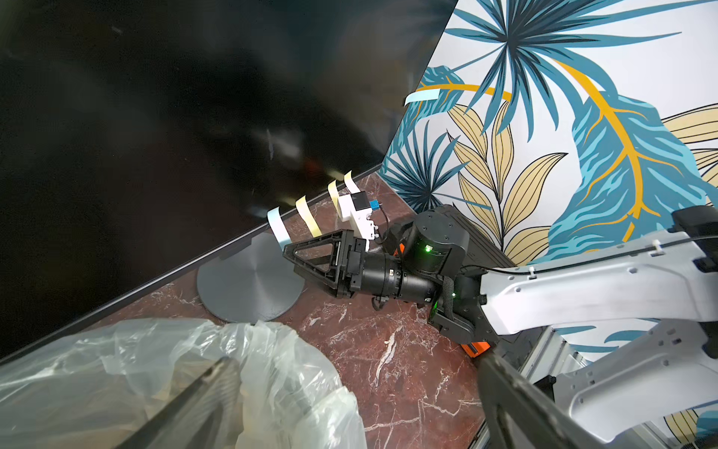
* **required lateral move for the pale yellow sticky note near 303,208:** Left
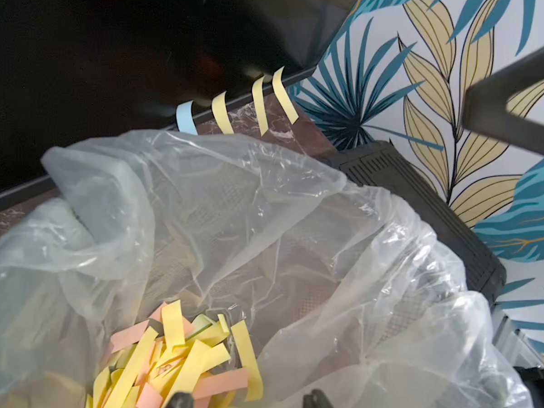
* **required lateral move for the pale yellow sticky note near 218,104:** Left
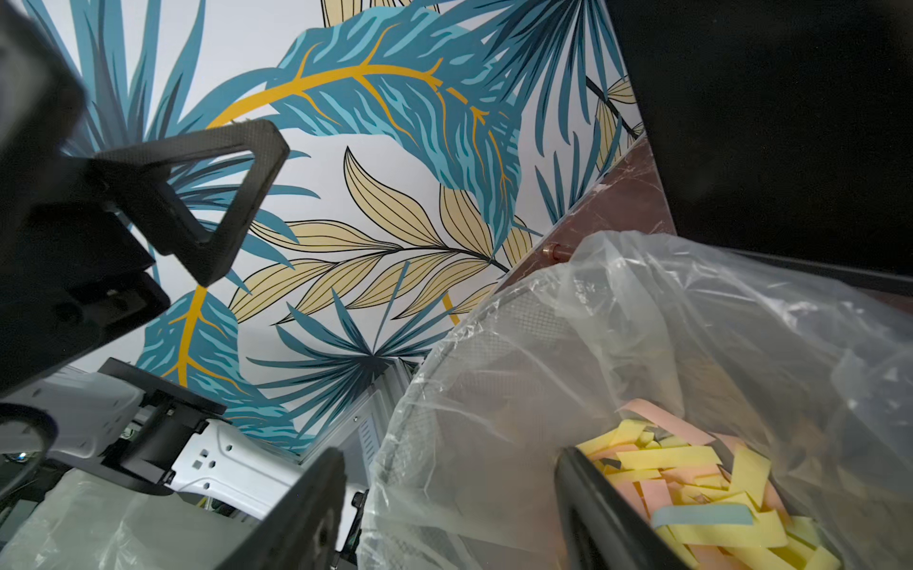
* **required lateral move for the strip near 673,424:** Right
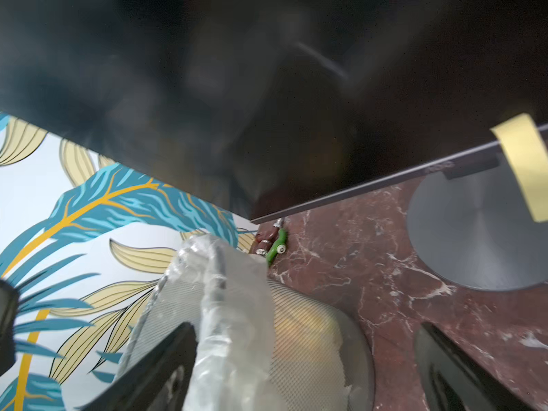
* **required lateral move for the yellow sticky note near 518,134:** Right
